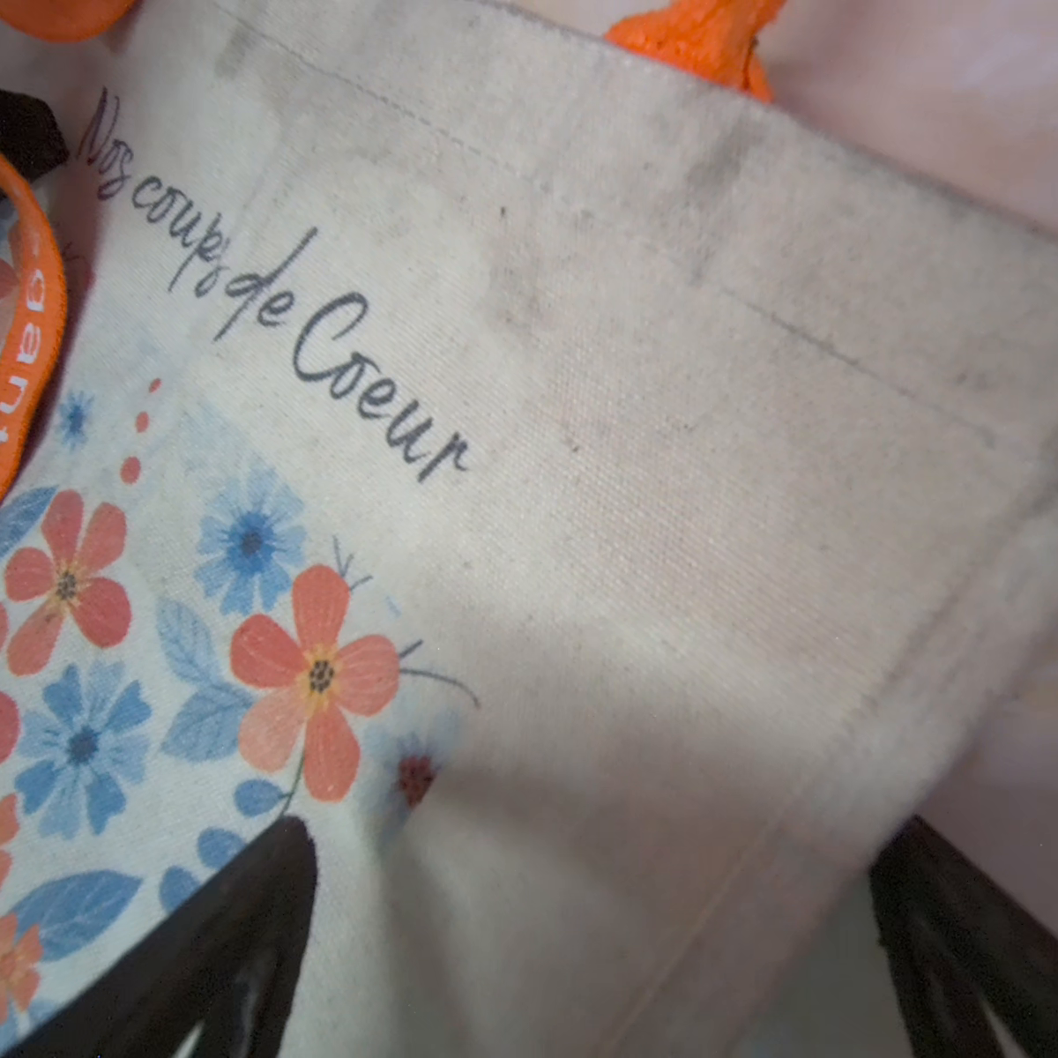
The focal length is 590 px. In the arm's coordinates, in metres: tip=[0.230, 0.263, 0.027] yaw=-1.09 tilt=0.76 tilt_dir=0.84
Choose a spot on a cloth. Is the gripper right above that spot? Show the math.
Cloth: at (592, 460)
Where the gripper would land: (597, 846)
Gap right in the picture ≈ 0.003 m
Gap up in the picture ≈ 0.057 m
Picture right, in the arm's axes = (cos(yaw), sin(yaw)) = (cos(-1.09), sin(-1.09)) = (0.462, -0.887)
Picture up, in the arm's axes = (-sin(yaw), cos(yaw)) = (0.887, 0.462)
Move = gap right * picture right + gap up * picture up = 0.003 * (0.462, -0.887) + 0.057 * (0.887, 0.462) = (0.052, 0.024) m
Goal = tip + move = (0.230, 0.263) + (0.052, 0.024) = (0.282, 0.287) m
Distance to move = sqrt(0.052^2 + 0.024^2) = 0.057 m
Lined up (within 0.02 m)? 0.057 >= 0.02, so no
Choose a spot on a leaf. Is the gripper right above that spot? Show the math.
Leaf: at (76, 905)
Where the gripper would land: (597, 846)
Gap right in the picture ≈ -0.118 m
Gap up in the picture ≈ -0.022 m
Picture right, in the arm's axes = (cos(yaw), sin(yaw)) = (cos(-1.09), sin(-1.09)) = (0.462, -0.887)
Picture up, in the arm's axes = (-sin(yaw), cos(yaw)) = (0.887, 0.462)
Move = gap right * picture right + gap up * picture up = -0.118 * (0.462, -0.887) + (-0.022) * (0.887, 0.462) = (-0.074, 0.095) m
Goal = tip + move = (0.230, 0.263) + (-0.074, 0.095) = (0.156, 0.358) m
Distance to move = sqrt((-0.074)^2 + 0.095^2) = 0.120 m
Lined up (within 0.02 m)? 0.120 >= 0.02, so no
